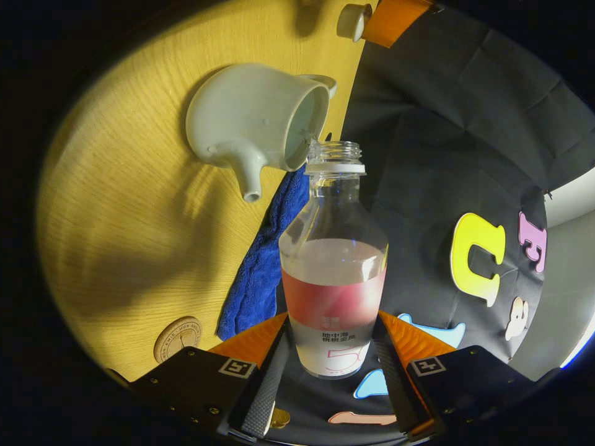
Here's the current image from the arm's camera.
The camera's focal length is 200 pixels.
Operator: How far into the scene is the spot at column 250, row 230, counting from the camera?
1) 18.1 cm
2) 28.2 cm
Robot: 2
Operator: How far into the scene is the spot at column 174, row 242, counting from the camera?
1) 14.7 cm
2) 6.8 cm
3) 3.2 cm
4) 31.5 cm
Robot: 1
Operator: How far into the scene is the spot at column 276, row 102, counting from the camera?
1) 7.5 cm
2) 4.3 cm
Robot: 1
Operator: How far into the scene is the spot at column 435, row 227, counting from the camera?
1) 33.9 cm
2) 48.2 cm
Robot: 2
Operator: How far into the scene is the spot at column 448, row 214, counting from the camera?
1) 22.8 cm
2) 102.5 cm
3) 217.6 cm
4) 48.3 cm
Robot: 4
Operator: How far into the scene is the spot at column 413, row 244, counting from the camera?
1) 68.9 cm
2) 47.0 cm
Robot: 2
